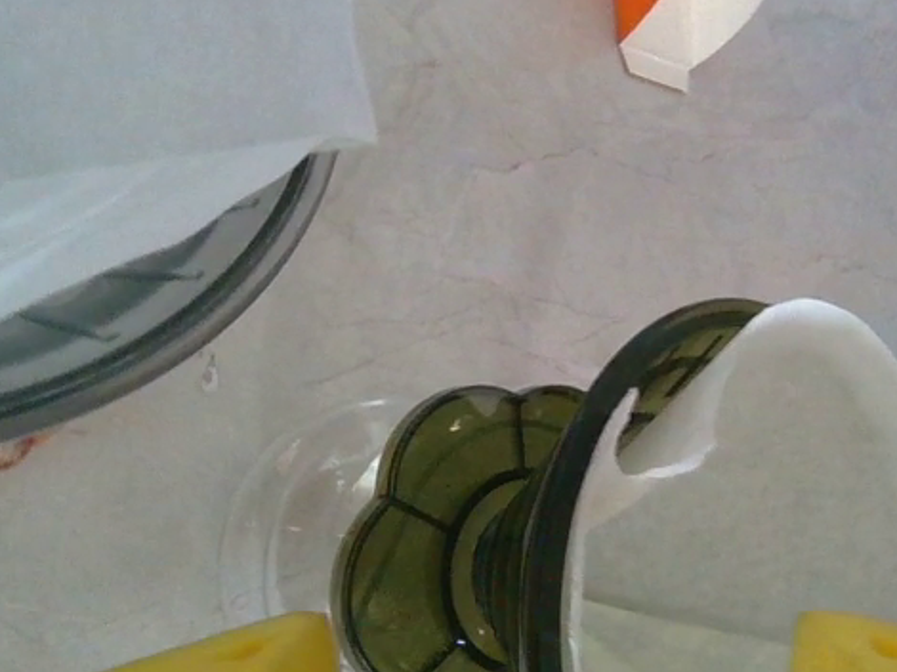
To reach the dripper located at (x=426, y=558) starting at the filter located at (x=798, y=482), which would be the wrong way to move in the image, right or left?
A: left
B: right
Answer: B
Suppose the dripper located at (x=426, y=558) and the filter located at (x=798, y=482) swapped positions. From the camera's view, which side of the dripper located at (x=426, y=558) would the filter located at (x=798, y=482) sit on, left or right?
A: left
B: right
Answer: A
